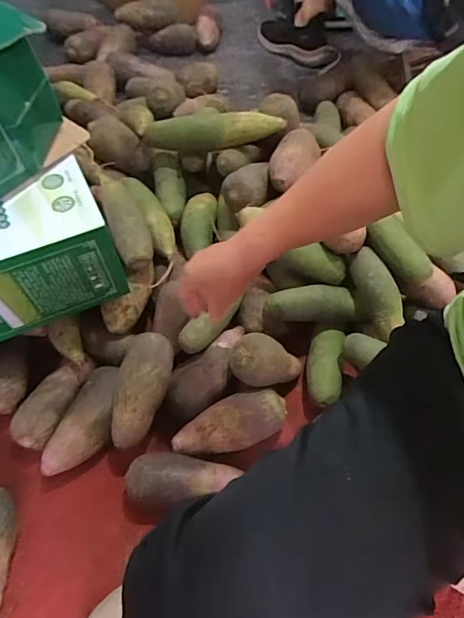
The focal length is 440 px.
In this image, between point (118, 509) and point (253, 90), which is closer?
point (118, 509)

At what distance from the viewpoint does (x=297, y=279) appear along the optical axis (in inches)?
28.62

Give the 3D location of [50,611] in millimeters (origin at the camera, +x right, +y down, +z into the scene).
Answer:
(-233, 390, 542)

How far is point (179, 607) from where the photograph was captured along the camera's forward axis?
0.695ft

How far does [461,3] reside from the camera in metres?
0.882

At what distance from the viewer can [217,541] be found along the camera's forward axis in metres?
0.238

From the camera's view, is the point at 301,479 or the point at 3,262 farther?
the point at 3,262

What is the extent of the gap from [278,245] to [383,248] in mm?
312

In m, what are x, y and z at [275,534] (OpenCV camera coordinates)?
(0.026, 0.132, 0.242)

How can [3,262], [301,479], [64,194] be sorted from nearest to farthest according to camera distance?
1. [301,479]
2. [3,262]
3. [64,194]

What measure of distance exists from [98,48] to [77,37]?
0.064 meters

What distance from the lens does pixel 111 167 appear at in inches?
34.47

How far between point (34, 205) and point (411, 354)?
481 millimetres

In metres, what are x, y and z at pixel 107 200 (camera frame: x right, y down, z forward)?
(-0.195, -0.167, 0.745)

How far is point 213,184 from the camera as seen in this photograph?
36.17 inches

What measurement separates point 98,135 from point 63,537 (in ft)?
2.214

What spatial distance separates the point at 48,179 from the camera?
1.995ft

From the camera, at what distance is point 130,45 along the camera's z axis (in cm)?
129.1

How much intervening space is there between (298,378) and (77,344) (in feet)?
1.170

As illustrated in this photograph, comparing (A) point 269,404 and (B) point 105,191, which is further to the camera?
(B) point 105,191

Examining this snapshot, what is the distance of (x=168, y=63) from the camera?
1.336m

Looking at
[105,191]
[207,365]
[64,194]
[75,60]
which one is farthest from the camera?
[75,60]

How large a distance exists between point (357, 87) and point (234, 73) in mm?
335
